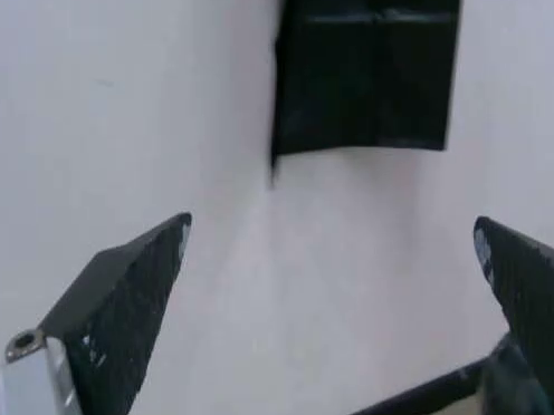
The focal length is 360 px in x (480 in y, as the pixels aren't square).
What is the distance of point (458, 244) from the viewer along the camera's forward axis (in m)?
0.577

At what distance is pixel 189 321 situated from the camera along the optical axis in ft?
1.580

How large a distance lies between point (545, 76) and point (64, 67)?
0.629 m

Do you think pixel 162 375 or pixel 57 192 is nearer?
pixel 57 192

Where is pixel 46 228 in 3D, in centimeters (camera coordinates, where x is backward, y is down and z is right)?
(-40.3, 1.7, -24.7)

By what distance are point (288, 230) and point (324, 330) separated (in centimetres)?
14.3

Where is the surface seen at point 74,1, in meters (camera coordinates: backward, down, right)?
(-0.360, -0.146, -0.191)

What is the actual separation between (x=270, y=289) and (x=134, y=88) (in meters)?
0.257

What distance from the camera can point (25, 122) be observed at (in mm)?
375

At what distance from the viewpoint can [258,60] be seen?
0.418 m

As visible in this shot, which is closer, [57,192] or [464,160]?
[57,192]

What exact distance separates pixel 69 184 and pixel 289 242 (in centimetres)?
26.5

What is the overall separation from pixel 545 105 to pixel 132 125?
586 mm

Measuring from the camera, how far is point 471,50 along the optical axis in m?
0.481

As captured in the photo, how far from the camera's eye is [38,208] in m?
0.397

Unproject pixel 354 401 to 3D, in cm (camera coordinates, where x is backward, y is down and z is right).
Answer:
(-60.1, 24.9, 13.4)

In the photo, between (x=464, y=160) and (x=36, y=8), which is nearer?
(x=36, y=8)

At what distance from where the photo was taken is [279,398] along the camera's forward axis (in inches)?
22.03

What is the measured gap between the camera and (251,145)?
44.5cm

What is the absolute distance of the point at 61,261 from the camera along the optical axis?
417mm

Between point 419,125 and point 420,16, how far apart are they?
94 mm
